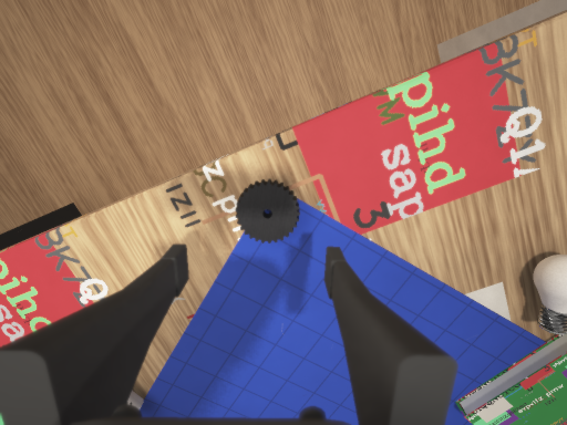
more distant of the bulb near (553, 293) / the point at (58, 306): The point at (58, 306).
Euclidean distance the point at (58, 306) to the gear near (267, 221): 17.2 centimeters.
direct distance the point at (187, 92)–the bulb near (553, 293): 91.1 centimeters.
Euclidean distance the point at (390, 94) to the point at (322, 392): 23.0 centimeters.
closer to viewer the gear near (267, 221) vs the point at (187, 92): The gear near (267, 221).
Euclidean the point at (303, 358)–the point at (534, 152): 21.2 centimeters.
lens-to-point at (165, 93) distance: 88.4 centimeters.
